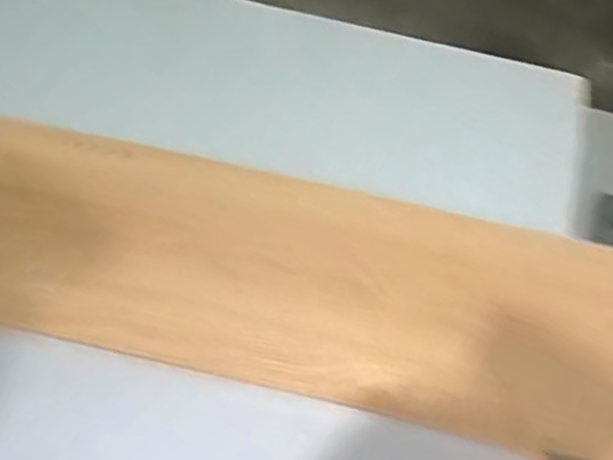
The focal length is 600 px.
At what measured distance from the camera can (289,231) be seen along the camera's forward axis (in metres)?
0.470

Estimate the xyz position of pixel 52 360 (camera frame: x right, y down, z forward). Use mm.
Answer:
(-209, 111, 526)

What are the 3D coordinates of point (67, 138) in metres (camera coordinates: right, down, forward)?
(-0.188, -0.072, 0.516)

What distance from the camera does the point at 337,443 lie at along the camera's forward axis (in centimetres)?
49.6

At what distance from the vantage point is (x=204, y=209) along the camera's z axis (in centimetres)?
47.6

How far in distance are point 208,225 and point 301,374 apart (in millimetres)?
135

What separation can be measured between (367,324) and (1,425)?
31.0 centimetres

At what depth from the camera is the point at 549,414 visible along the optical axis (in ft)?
1.297

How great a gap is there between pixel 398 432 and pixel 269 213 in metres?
0.214

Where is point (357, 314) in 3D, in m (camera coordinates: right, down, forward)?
(0.040, 0.064, 0.445)

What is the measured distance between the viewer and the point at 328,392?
1.388 feet

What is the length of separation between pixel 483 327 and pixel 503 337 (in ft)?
0.052

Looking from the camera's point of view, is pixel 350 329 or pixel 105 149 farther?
pixel 105 149

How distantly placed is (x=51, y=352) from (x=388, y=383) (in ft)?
0.959

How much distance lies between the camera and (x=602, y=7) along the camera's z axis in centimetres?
213.3

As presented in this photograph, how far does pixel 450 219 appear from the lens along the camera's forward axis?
1.513 feet

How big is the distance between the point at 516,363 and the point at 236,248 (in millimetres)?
226

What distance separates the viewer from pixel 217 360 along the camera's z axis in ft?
1.433

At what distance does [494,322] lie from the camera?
1.394 ft
